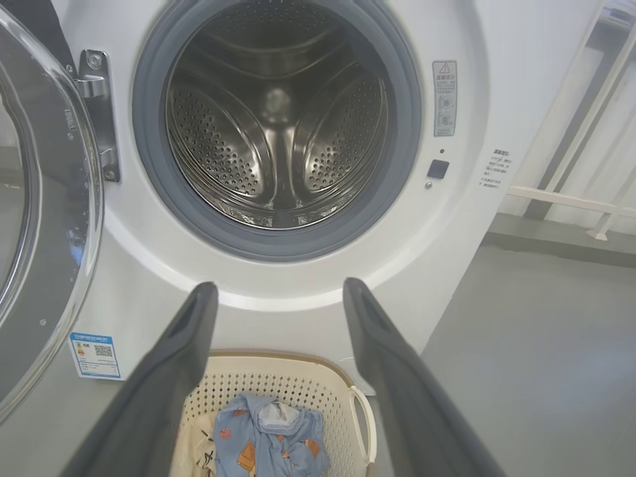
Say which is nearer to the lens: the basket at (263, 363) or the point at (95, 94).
The point at (95, 94)
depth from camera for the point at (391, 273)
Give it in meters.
0.478 meters
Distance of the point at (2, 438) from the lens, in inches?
16.8 inches
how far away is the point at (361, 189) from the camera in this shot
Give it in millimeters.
436 millimeters
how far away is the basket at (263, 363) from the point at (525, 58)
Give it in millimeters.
526 millimeters
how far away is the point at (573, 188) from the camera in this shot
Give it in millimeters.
1325 millimeters
